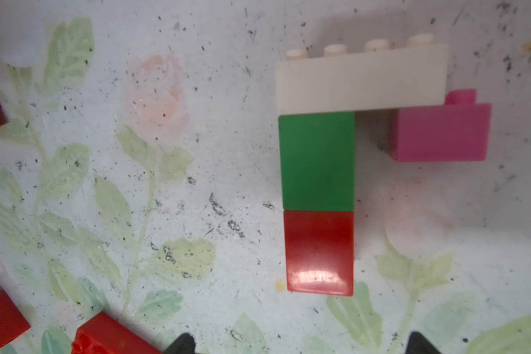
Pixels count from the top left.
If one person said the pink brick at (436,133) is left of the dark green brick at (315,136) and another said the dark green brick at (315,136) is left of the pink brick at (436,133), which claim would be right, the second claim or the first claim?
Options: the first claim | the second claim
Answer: the second claim
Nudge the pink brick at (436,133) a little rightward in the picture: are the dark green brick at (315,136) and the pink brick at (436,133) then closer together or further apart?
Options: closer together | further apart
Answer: further apart
